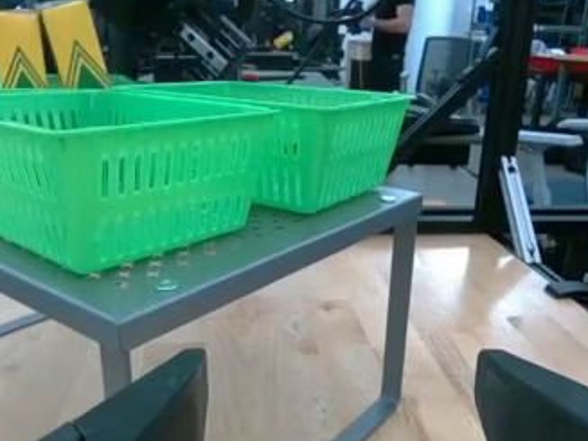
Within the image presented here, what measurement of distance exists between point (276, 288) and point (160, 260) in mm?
362

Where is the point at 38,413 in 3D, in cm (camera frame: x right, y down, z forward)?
(-17.7, 13.3, 39.1)

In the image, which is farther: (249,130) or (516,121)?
(516,121)

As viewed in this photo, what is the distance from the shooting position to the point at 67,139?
0.202 metres

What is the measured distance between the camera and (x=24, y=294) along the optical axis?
0.224 m

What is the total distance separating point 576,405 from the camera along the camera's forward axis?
78 mm

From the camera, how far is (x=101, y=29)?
0.448 m

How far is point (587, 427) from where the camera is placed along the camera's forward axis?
0.072m

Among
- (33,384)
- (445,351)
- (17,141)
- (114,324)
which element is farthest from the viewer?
(445,351)

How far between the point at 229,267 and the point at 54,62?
0.200 m

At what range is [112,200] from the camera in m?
0.223

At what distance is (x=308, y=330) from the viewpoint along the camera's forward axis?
20.27 inches

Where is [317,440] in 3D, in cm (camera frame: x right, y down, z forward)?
(1.5, 14.3, 37.0)

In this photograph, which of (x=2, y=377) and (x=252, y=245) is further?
(x=2, y=377)

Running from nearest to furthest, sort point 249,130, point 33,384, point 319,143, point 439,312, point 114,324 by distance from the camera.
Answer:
1. point 114,324
2. point 249,130
3. point 319,143
4. point 33,384
5. point 439,312

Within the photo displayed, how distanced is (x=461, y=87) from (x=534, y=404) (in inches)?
28.21

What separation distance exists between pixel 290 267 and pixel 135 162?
85mm

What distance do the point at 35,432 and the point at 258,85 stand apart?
282 millimetres

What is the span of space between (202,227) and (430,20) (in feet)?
14.209

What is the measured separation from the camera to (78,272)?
22.5cm

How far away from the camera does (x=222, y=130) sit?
0.251 meters

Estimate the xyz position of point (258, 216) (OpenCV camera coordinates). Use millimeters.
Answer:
(-19, -1, 305)

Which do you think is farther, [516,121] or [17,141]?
[516,121]
